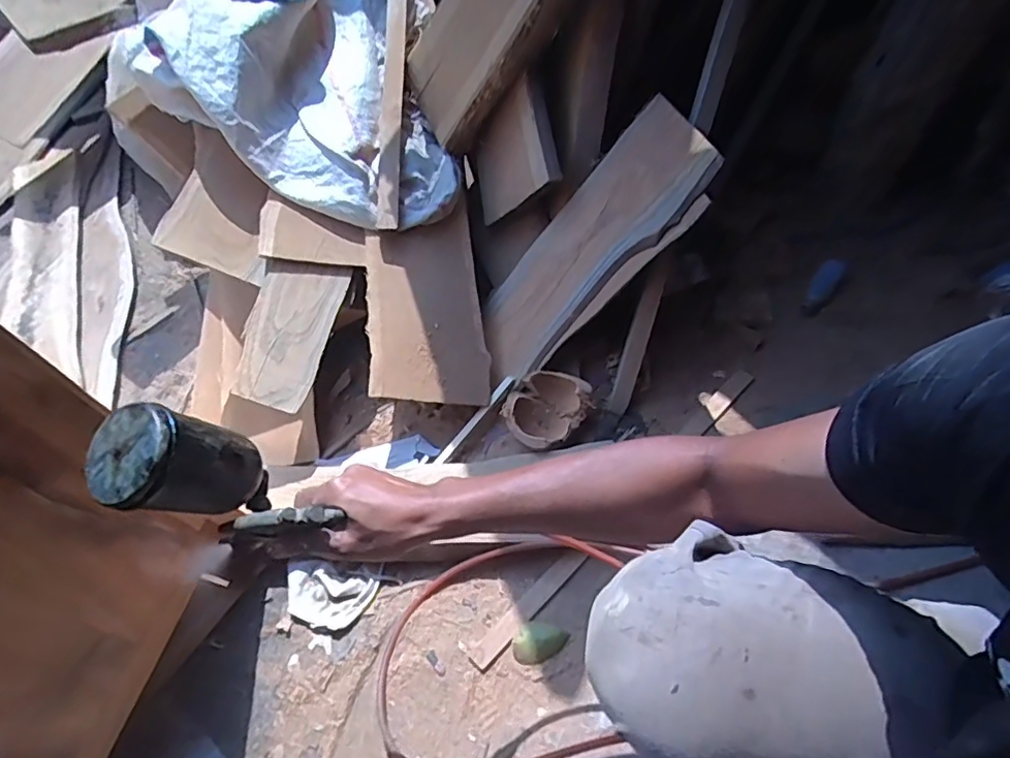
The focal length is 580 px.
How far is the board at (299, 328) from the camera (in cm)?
88.2
